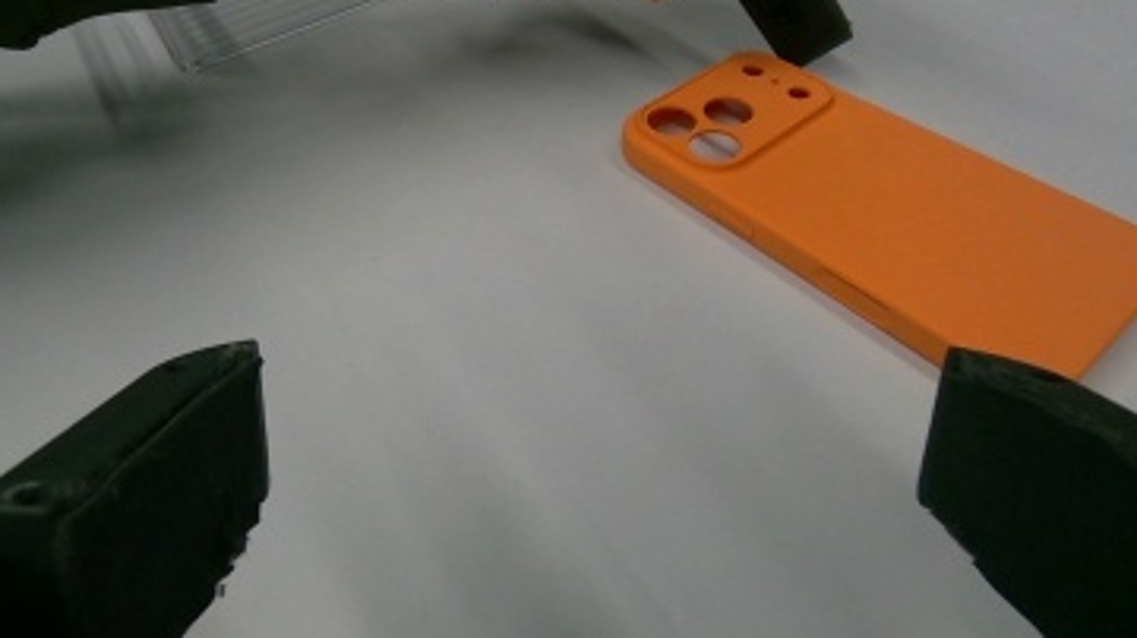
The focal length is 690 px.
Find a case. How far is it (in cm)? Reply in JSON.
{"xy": [898, 225], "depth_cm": 20.4}
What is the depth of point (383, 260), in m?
0.230
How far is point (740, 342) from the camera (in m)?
0.195
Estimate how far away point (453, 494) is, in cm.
17.4
